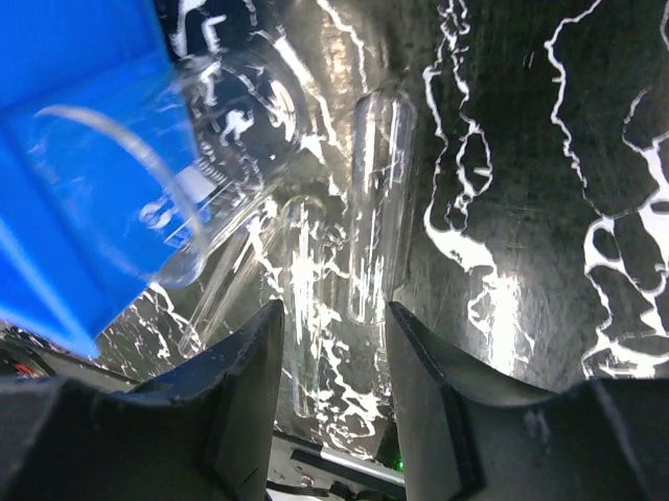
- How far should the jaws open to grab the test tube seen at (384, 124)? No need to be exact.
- around 0.02 m
